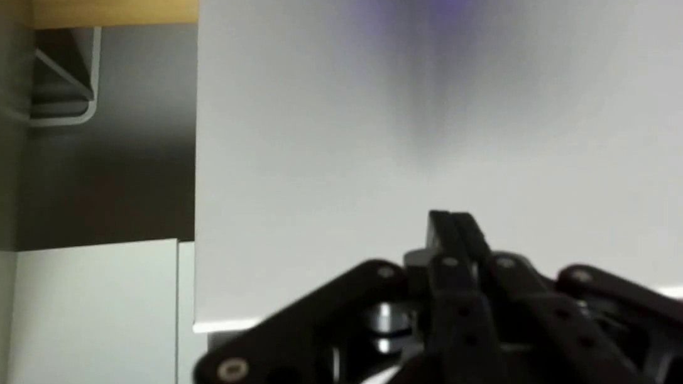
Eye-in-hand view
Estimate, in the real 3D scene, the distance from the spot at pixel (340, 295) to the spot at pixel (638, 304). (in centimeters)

approx 6.9 cm

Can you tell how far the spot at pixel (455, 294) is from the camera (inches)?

Roughly 4.0 in.

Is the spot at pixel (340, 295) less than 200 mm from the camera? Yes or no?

yes

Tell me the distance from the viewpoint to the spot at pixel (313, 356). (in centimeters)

About 9.2 cm from the camera.

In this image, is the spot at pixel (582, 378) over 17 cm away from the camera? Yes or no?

no

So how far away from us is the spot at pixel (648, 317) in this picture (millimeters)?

101 mm, roughly.

